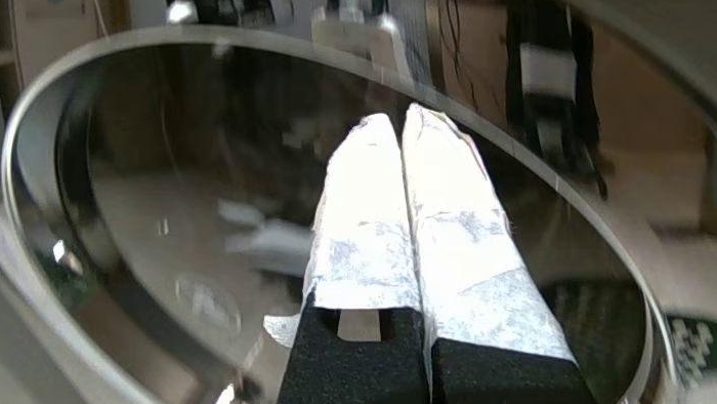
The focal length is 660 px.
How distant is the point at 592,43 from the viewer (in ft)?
0.699

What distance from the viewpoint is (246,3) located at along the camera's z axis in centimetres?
25.7

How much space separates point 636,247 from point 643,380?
0.105m

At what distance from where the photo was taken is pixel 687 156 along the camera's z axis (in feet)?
0.771

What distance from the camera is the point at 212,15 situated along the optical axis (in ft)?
0.900

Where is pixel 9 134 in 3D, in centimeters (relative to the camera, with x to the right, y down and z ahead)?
(-21.6, -4.2, 40.0)

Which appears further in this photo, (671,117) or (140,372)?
(140,372)

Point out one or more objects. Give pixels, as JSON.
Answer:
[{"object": "glass", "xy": [275, 103]}]

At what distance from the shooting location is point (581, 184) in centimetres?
26.0

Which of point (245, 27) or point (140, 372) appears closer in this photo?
point (245, 27)

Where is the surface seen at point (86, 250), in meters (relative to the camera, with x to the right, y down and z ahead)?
(-0.205, 0.036, 0.496)

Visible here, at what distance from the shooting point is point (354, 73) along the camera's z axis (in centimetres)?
25.4

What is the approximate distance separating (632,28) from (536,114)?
44 mm

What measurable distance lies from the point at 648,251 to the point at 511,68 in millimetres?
107

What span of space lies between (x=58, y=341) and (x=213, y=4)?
0.456 metres

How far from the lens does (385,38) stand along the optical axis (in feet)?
0.769

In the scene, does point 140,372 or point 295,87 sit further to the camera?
point 140,372

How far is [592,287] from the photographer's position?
307mm
